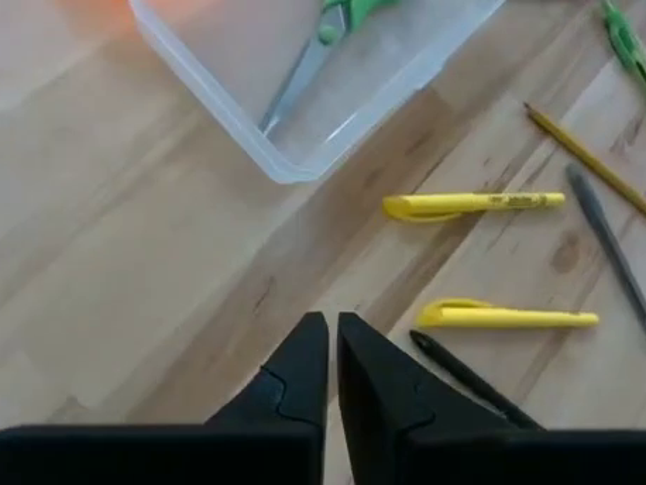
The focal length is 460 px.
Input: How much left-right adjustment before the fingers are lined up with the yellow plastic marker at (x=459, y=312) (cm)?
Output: 8.7 cm to the right
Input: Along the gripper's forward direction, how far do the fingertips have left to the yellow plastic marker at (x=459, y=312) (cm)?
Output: 14.7 cm
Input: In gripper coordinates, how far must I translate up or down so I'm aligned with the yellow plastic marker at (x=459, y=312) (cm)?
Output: 6.7 cm down
